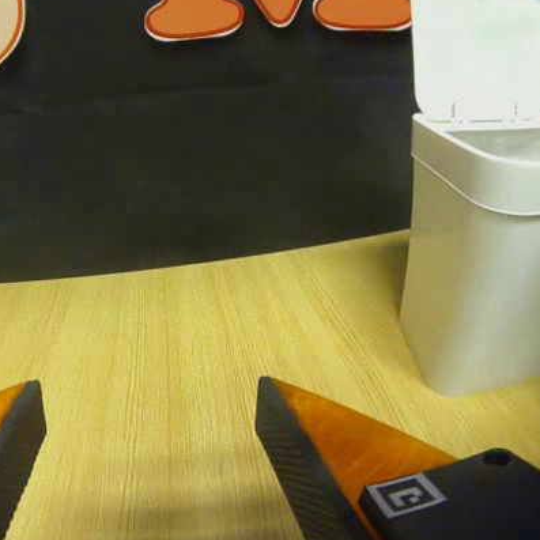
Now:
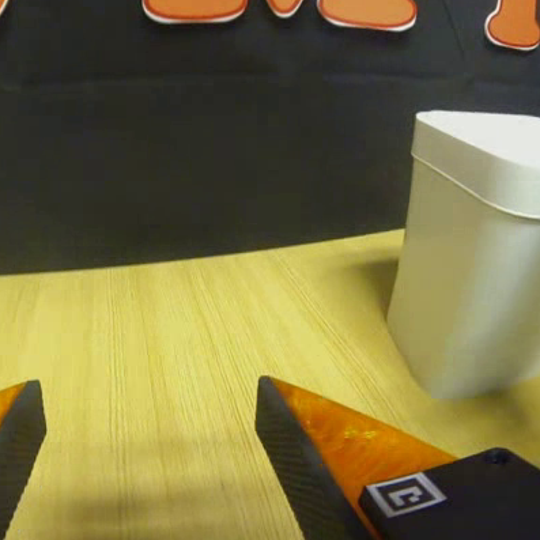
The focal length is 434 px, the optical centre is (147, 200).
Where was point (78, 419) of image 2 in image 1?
[97, 417]
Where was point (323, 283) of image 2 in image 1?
[339, 281]
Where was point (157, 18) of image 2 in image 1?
[159, 38]
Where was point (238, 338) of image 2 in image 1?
[254, 336]
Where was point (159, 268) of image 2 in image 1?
[185, 270]
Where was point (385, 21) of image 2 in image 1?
[383, 22]
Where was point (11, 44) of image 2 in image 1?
[30, 69]
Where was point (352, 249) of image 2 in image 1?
[369, 247]
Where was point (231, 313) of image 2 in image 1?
[250, 312]
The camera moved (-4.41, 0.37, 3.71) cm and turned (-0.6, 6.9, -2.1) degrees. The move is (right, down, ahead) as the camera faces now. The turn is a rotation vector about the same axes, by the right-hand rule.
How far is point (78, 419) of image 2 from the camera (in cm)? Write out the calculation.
In image 1: (97, 417)
Lens distortion: too large to triangulate
Estimated depth: about 37.8 cm
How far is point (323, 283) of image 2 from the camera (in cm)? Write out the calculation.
In image 1: (339, 281)
Lens distortion: too large to triangulate
Estimated depth: about 57.2 cm
